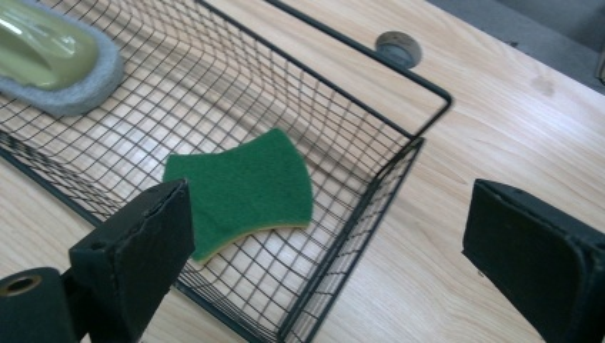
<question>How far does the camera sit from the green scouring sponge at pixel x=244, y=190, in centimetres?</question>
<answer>21.2 cm</answer>
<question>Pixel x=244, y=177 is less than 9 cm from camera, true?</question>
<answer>no</answer>
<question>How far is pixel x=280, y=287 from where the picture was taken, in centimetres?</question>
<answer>21.9 cm</answer>
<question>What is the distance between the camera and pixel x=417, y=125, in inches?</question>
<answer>11.1 in</answer>
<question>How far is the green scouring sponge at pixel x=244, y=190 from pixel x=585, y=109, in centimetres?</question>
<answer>34.9 cm</answer>
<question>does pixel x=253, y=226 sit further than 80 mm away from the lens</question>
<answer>yes</answer>
